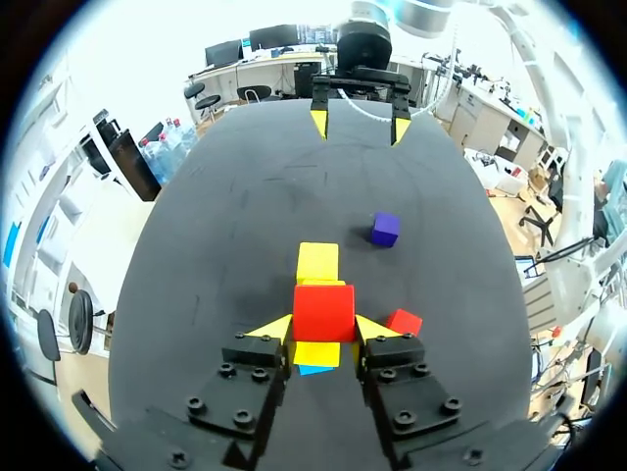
farthest of the red cube at (323, 310) and pixel (163, 261) ... Pixel (163, 261)
pixel (396, 353) depth value ... 64 mm
farther from lens, pixel (263, 90) or pixel (278, 280) ... Pixel (263, 90)
range to pixel (428, 353) ... 188 mm
pixel (315, 413) z distance from camera ... 158 mm
